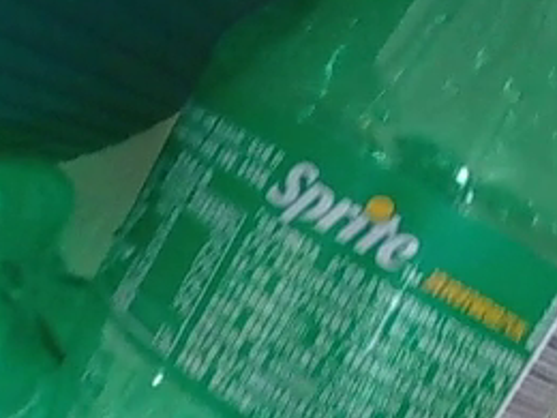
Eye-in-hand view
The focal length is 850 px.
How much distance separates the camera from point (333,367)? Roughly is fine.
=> 8 centimetres
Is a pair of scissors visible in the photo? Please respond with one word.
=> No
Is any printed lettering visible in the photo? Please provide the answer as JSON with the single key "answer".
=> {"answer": "yes"}
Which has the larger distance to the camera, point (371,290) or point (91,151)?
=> Point (91,151)
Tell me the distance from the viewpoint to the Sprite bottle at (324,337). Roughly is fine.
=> 9 centimetres
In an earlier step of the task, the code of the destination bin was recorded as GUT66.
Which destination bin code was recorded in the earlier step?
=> The code was GUT66.
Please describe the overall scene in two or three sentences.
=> The photo is a close, slightly blurred view of a translucent green bottle lying at a tilt, with a green label bearing the white word "Sprite" and smaller text beneath it. A dark teal, ridged object occupies the upper left corner, and a bright green object appears at the lower left edge.
